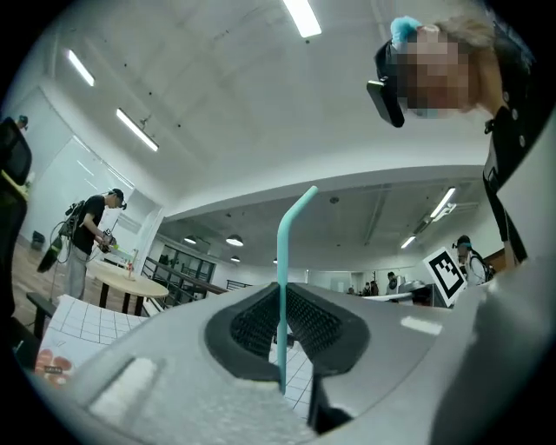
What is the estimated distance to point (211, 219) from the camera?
495.5 cm

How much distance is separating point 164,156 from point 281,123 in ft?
10.195

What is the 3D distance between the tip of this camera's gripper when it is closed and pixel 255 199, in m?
1.670

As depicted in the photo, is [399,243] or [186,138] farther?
[399,243]

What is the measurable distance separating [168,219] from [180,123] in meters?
2.409

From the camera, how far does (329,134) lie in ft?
5.231

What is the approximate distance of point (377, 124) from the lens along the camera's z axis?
4.245 feet

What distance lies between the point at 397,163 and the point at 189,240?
6.138 meters

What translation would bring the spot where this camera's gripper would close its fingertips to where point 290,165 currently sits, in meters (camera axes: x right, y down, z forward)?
(0.122, -0.735, 1.470)

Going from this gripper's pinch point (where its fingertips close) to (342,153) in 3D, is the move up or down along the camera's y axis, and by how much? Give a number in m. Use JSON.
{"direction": "up", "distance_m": 0.809}

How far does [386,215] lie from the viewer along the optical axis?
346.5 centimetres

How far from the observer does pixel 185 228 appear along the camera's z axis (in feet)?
16.281

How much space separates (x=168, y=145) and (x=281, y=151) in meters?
2.942

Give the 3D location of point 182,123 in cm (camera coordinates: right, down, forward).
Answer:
(-217.5, -212.6, 211.5)

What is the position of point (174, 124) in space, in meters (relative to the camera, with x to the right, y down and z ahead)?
(-2.425, -2.176, 2.116)

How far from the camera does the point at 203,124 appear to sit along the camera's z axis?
2190mm

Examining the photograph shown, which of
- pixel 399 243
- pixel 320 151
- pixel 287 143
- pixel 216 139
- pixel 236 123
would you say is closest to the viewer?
pixel 320 151

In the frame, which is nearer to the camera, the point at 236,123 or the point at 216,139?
the point at 236,123

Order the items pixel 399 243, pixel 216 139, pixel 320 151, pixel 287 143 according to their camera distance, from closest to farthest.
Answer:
1. pixel 320 151
2. pixel 287 143
3. pixel 216 139
4. pixel 399 243

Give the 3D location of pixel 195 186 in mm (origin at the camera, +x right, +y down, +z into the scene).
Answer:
(-2004, -792, 2765)

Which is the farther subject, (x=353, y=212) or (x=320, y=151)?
(x=353, y=212)

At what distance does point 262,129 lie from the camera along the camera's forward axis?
227.0cm

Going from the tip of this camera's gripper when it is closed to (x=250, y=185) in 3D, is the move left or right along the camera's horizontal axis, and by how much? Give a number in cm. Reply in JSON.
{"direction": "left", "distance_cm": 40.7}

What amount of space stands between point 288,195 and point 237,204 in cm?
80.6

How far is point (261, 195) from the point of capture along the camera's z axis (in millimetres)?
1630

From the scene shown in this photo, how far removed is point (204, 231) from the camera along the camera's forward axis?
5530mm

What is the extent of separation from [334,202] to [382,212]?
211.8cm
